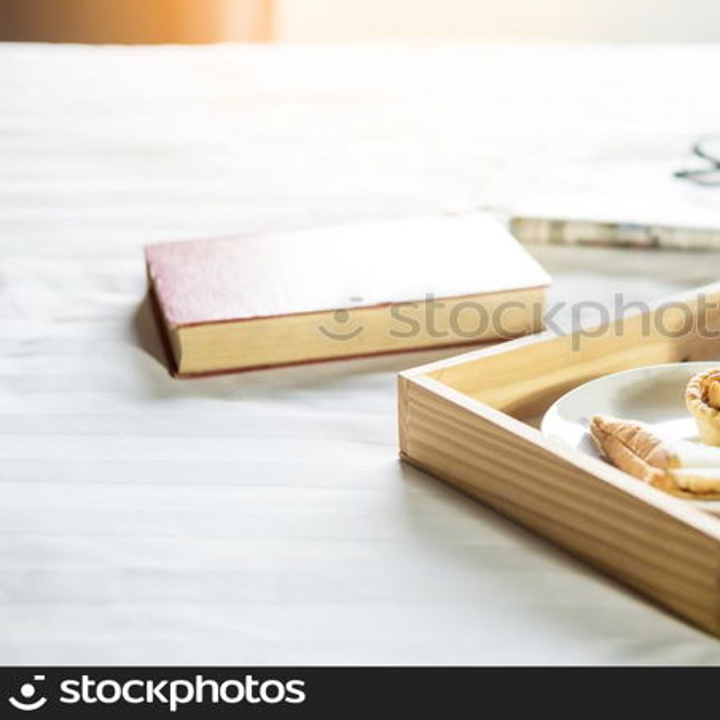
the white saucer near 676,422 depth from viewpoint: 1005mm
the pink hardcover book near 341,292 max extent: 202mm
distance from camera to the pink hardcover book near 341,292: 1147mm
